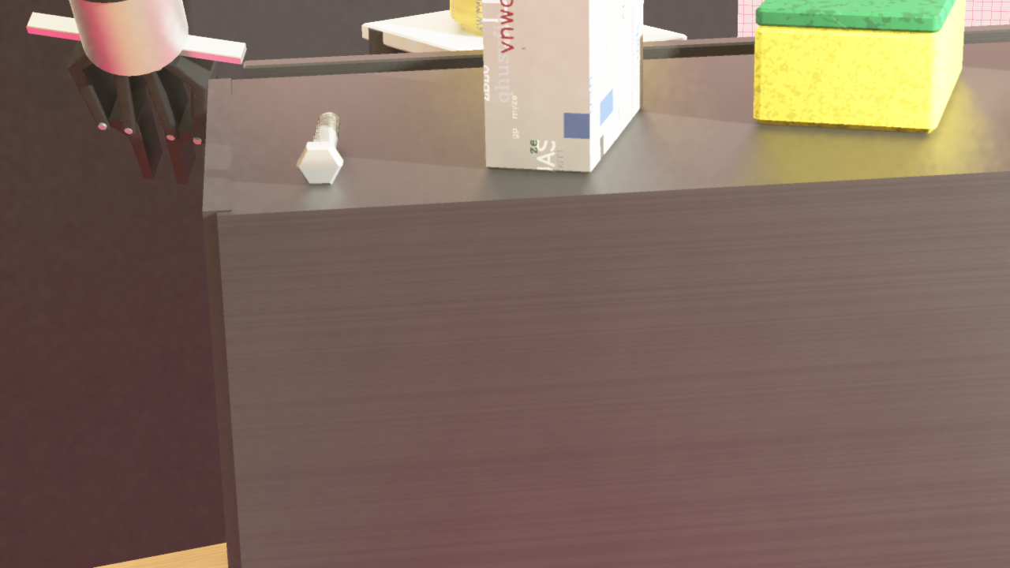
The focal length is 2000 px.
How much distance separates the camera from the bolt located at (322, 153)?
[A] 623mm [B] 321mm
-> [A]
How much distance separates the camera from point (619, 308)?
[A] 244mm [B] 391mm [C] 624mm
-> [C]
How much distance separates the camera from point (538, 459)?
[A] 309mm [B] 637mm
-> [B]
How much distance separates the camera from point (452, 360)?
[A] 3548mm [B] 622mm [C] 1986mm [D] 1112mm
-> [B]
How much distance separates the camera from point (978, 46)?
[A] 1634mm [B] 796mm [C] 388mm
-> [B]
How much distance separates the camera from point (541, 353)?
[A] 2986mm [B] 625mm [C] 1053mm [D] 1773mm
-> [B]
Find the depth of point (649, 84).
[A] 1560mm [B] 747mm
-> [B]
